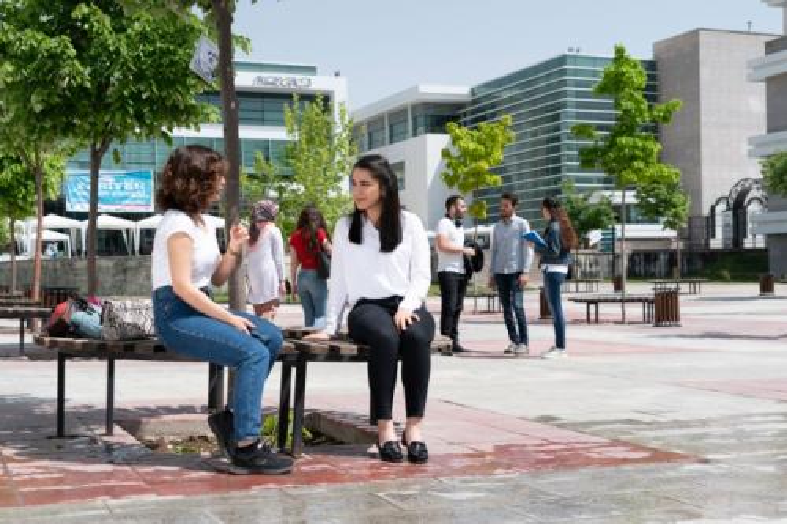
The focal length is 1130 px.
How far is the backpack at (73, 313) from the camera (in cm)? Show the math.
Opposite edges: (45, 328), (101, 328)
Actual size ≈ 29.8 cm
Size in the image = 101 - 45 = 56 px
Depth = focal length · actual size / size in the image = 1130 · 29.8 / 56 = 601.3 cm
